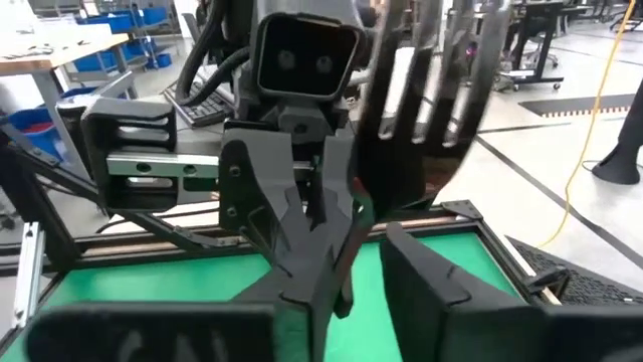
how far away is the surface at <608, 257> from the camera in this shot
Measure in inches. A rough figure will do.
Its depth is about 67in.

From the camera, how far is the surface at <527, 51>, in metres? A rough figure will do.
Looks like 4.35m.

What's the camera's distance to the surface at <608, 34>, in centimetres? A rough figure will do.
Close to 526cm.

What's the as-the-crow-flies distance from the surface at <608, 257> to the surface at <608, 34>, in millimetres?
5472mm or so.

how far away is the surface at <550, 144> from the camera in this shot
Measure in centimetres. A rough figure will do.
I'd say 288cm.

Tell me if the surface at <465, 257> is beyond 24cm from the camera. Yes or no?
yes

